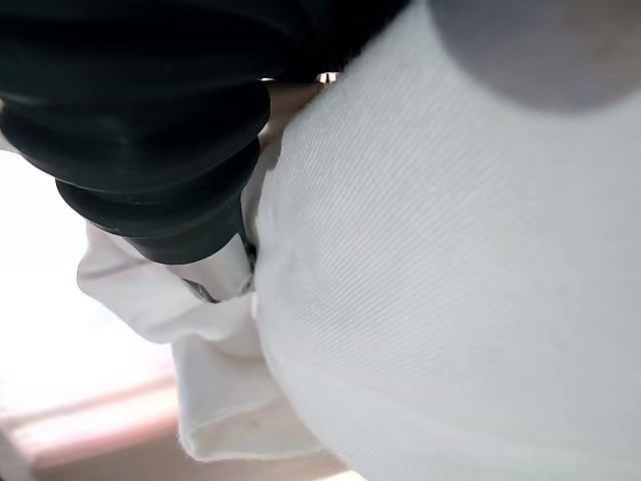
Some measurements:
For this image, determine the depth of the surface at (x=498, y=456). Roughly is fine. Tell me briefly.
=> The surface at (x=498, y=456) is at a depth of 7 cm.
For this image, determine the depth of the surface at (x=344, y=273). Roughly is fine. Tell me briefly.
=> The surface at (x=344, y=273) is at a depth of 7 cm.
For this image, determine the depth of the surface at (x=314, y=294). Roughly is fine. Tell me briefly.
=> The surface at (x=314, y=294) is at a depth of 7 cm.
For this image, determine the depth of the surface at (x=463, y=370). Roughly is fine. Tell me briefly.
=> The surface at (x=463, y=370) is at a depth of 6 cm.
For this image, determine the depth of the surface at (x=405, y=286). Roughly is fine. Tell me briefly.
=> The surface at (x=405, y=286) is at a depth of 6 cm.
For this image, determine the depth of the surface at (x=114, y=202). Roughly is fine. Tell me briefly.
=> The surface at (x=114, y=202) is at a depth of 6 cm.
